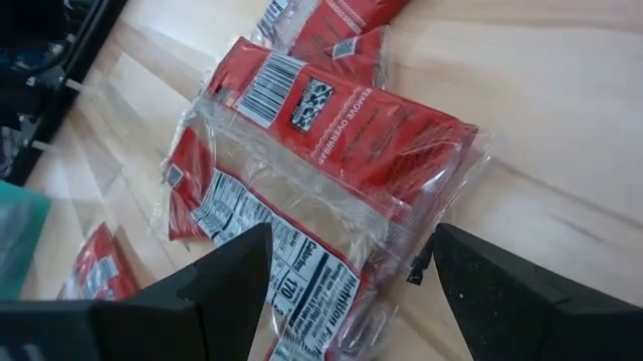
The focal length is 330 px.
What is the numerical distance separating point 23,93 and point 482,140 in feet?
2.032

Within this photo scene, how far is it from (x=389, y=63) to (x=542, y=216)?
0.107 meters

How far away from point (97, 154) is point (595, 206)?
1.515ft

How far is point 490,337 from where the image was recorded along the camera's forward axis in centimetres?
7.6

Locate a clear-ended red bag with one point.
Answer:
[342,140]

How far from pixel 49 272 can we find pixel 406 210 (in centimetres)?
41.2

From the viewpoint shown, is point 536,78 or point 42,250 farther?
point 42,250

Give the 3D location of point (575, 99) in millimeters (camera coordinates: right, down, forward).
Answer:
(92, -31, 119)

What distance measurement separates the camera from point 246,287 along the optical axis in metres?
0.079

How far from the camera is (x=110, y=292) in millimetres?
235

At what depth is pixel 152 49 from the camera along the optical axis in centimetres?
40.1

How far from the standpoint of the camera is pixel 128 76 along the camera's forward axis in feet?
1.380

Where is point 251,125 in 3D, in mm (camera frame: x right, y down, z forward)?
(-39, -30, 170)

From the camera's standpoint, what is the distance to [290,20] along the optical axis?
0.215 m

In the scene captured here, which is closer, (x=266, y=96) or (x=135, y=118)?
(x=266, y=96)

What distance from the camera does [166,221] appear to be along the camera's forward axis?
25.4cm

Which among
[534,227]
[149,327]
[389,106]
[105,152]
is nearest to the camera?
[149,327]

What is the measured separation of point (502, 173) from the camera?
0.410 feet
